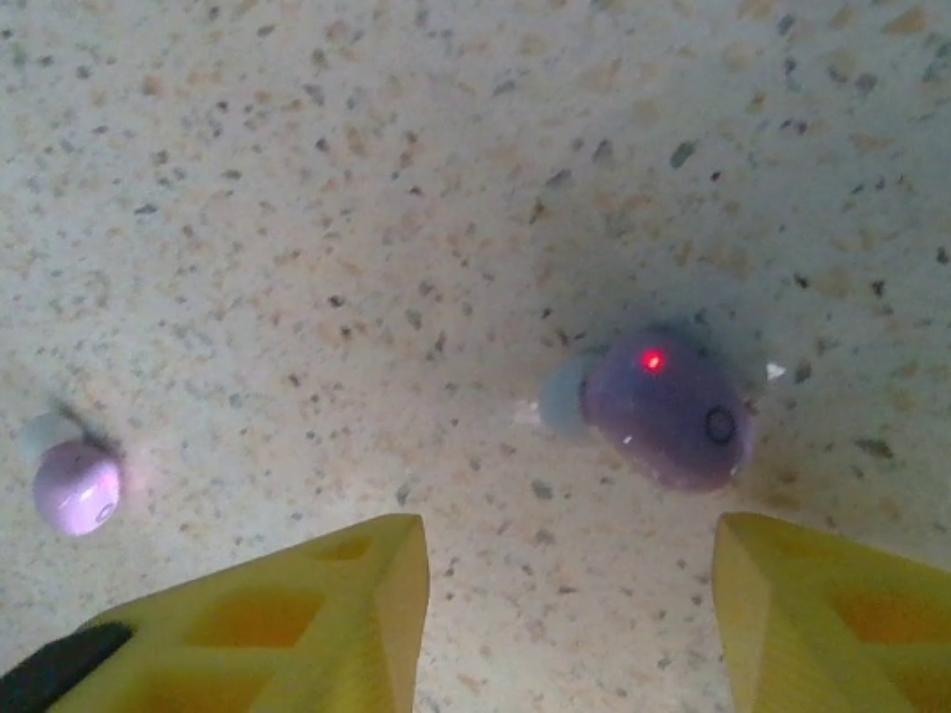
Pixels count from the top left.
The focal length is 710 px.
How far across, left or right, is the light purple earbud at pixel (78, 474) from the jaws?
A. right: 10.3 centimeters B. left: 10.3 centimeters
B

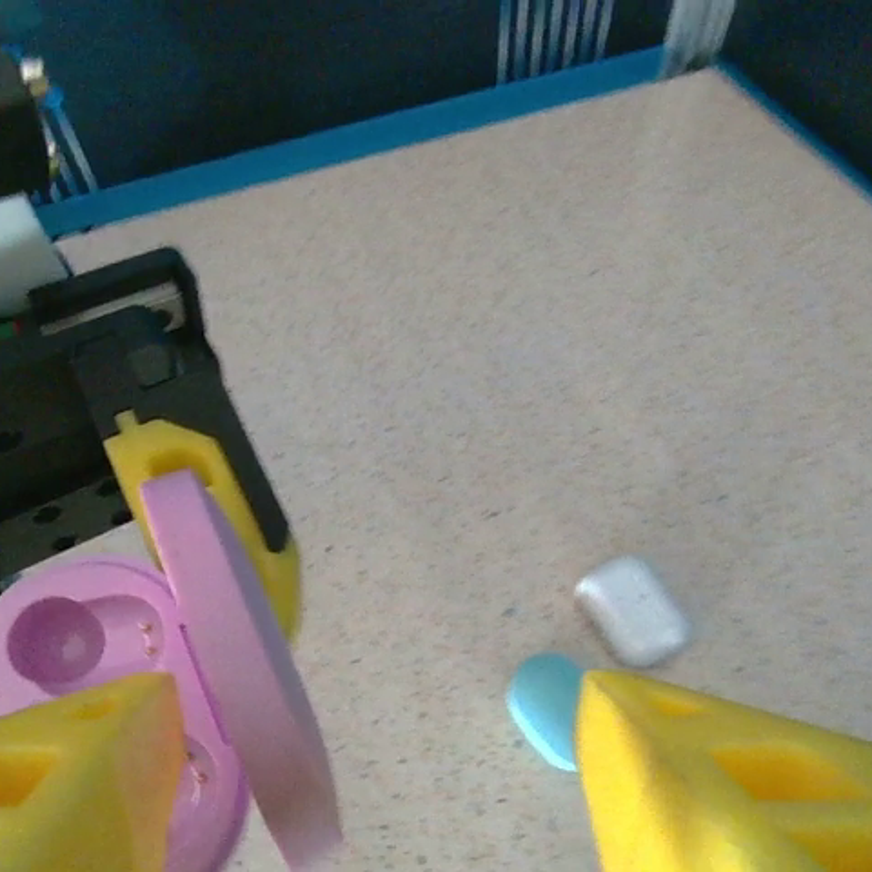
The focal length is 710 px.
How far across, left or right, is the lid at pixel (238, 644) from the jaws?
left: 1.8 centimeters

